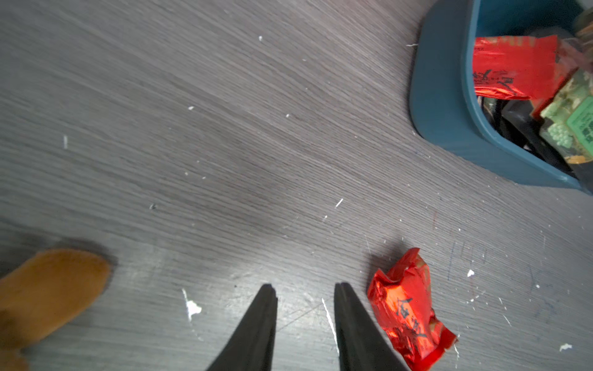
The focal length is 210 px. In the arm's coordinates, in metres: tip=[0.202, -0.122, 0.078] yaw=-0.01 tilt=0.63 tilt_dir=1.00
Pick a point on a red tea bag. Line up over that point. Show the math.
Red tea bag: pixel (398, 294)
Spot straight below the gripper: (268, 256)
Error right in the image ≈ 0.098 m
Error up in the image ≈ -0.031 m
Image right, in the arm's axes = (cos(yaw), sin(yaw)) = (cos(-0.01), sin(-0.01)) = (1.000, -0.010)
Image up, in the arm's axes = (-sin(yaw), cos(yaw)) = (0.010, 1.000)
Move = error right · image right + error up · image up = 0.098 · (1.000, -0.010) + (-0.031) · (0.010, 1.000) = (0.098, -0.032) m
Goal = tip + move = (0.202, -0.122) + (0.098, -0.032) = (0.300, -0.154) m
Length of the move = √(0.098² + (-0.032)²) = 0.103 m
Lined up before moving (within 0.02 m)? 0.103 ≥ 0.02, so no
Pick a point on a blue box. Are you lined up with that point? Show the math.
Blue box: pixel (452, 124)
Spot straight below the gripper: (268, 256)
Error right in the image ≈ 0.139 m
Error up in the image ≈ 0.096 m
Image right, in the arm's axes = (cos(yaw), sin(yaw)) = (cos(-0.01), sin(-0.01)) = (1.000, -0.010)
Image up, in the arm's axes = (-sin(yaw), cos(yaw)) = (0.010, 1.000)
Move = error right · image right + error up · image up = 0.139 · (1.000, -0.010) + 0.096 · (0.010, 1.000) = (0.140, 0.095) m
Goal = tip + move = (0.202, -0.122) + (0.140, 0.095) = (0.342, -0.027) m
Length of the move = √(0.140² + 0.095²) = 0.169 m
Lined up (within 0.02 m)? 0.169 ≥ 0.02, so no
